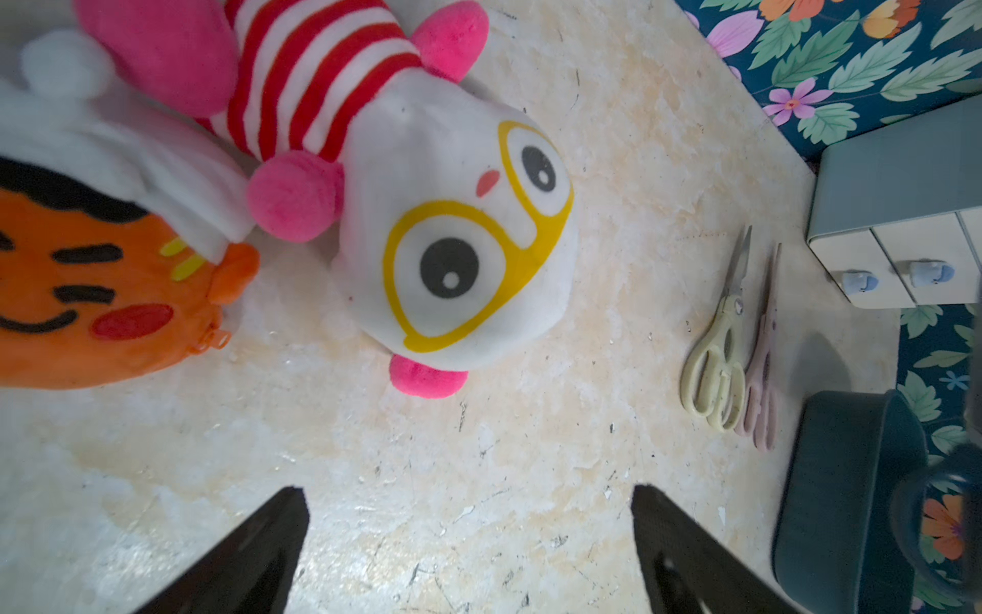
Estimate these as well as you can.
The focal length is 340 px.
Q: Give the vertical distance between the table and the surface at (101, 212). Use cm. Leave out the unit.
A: 5.7
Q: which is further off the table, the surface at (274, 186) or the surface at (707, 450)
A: surface at (274, 186)
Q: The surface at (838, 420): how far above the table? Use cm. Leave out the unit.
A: 3.5
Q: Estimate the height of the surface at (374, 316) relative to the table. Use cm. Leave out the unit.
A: 5.6
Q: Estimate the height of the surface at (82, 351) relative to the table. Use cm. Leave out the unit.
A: 4.6
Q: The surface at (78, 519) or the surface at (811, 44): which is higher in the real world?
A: surface at (811, 44)
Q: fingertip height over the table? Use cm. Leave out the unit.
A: 10.6
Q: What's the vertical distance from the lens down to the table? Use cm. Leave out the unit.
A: 19.2
